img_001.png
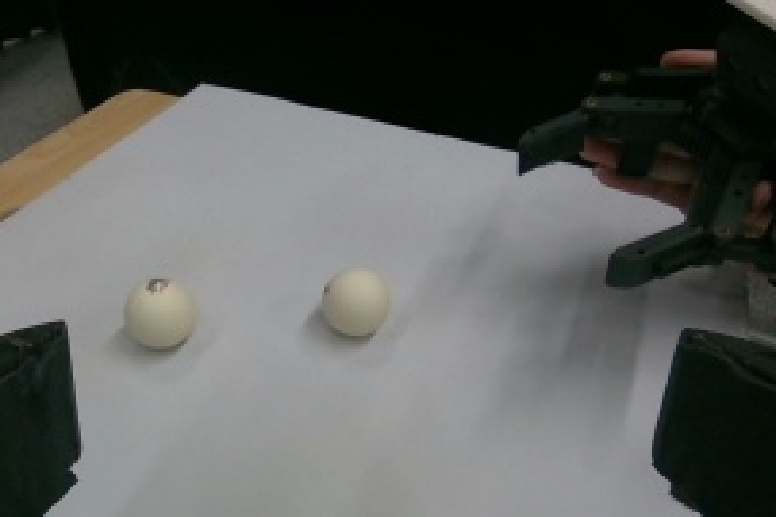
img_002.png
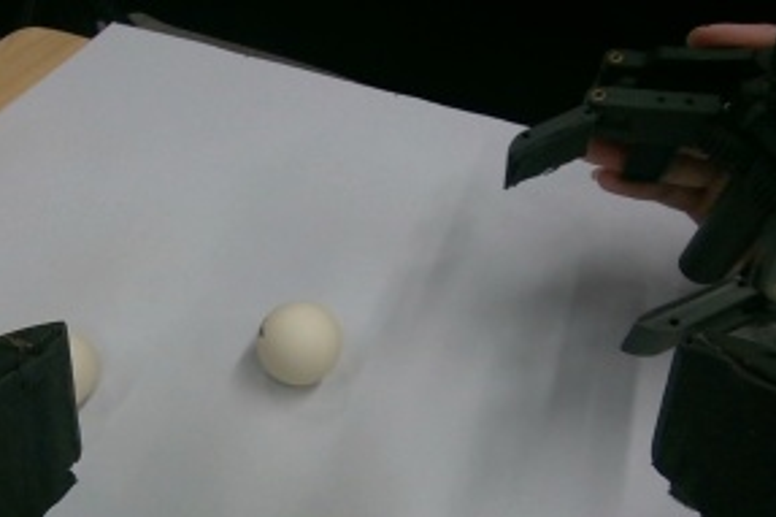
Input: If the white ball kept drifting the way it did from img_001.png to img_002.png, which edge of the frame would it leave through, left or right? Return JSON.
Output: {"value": "right"}
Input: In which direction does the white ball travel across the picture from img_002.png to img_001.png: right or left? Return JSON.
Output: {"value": "left"}
